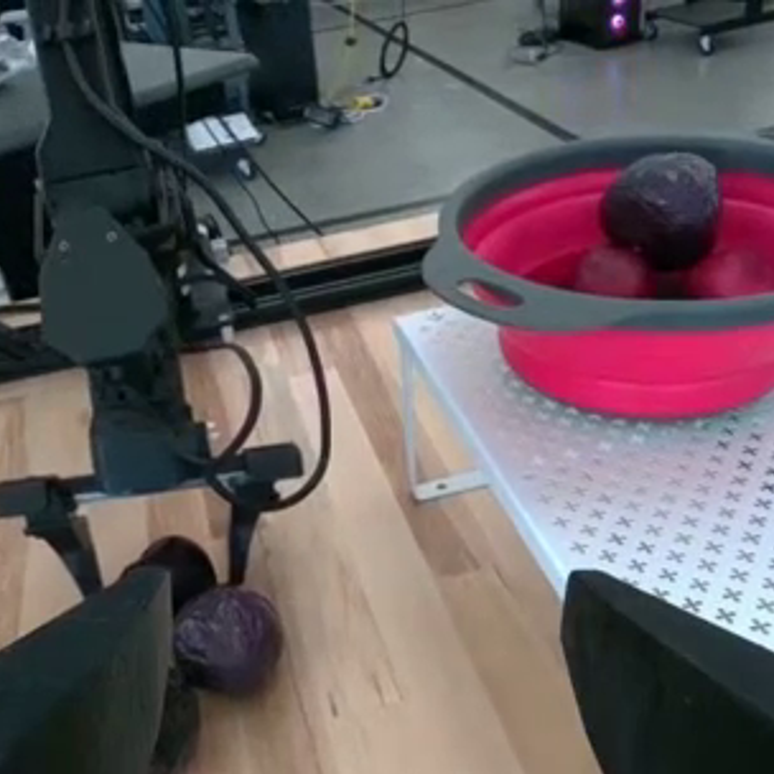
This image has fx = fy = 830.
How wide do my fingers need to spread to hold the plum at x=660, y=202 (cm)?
Roughly 5.5 centimeters
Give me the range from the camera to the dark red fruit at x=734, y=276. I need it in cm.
Roughly 41.0 centimeters
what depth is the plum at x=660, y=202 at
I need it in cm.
Roughly 40.8 centimeters
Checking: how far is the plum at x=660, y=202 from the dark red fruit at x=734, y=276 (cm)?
Roughly 5.3 centimeters
